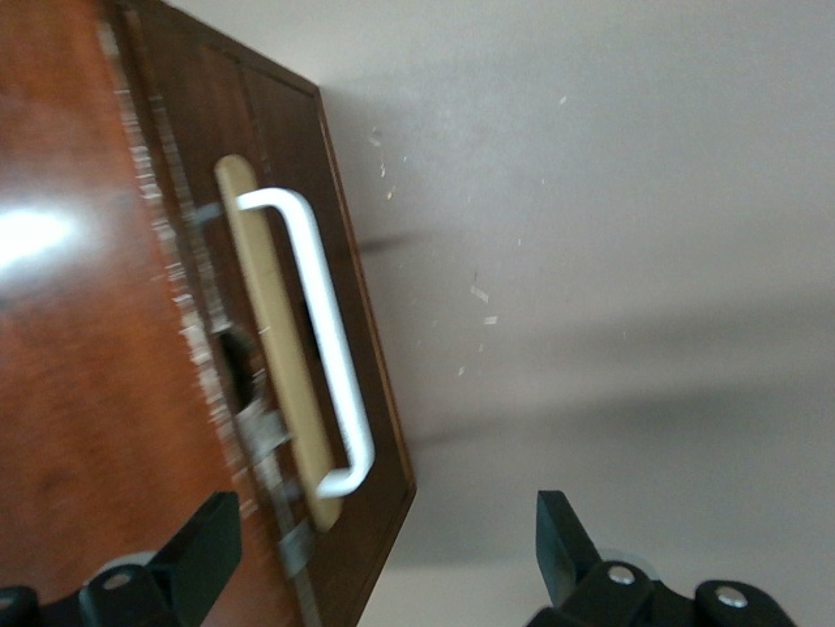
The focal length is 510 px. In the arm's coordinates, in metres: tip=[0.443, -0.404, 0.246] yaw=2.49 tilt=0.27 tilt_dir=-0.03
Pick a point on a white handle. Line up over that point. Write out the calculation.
White handle: at (341, 482)
Spot straight below the gripper: (478, 320)
Offset right in the picture ≈ -0.052 m
Offset up in the picture ≈ -0.044 m
Picture right, in the arm's axes = (cos(yaw), sin(yaw)) = (cos(2.49), sin(2.49)) = (-0.795, 0.606)
Picture up, in the arm's axes = (-sin(yaw), cos(yaw)) = (-0.606, -0.795)
Move = offset right × picture right + offset up × picture up = -0.052 × (-0.795, 0.606) + (-0.044) × (-0.606, -0.795) = (0.068, 0.003) m
Target = tip + move = (0.443, -0.404) + (0.068, 0.003) = (0.511, -0.401) m
Distance to move = √(0.068² + 0.003²) = 0.068 m
Lined up to begin with (within 0.02 m)? 0.068 ≥ 0.02, so no
